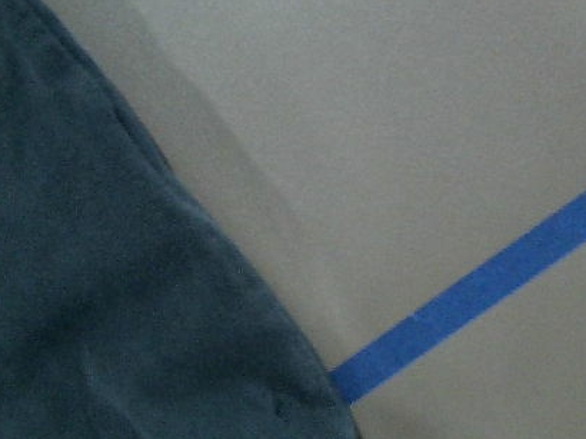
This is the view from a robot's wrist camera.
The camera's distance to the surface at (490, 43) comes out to 16.4 centimeters.
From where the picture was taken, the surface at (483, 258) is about 16.4 centimeters away.
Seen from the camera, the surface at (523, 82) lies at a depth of 16.2 centimeters.
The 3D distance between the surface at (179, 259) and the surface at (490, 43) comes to 9.8 centimeters.
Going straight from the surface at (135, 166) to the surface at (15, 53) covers 4.8 centimeters.
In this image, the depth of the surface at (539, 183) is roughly 16.1 centimeters.
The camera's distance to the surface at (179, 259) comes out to 17.7 centimeters.
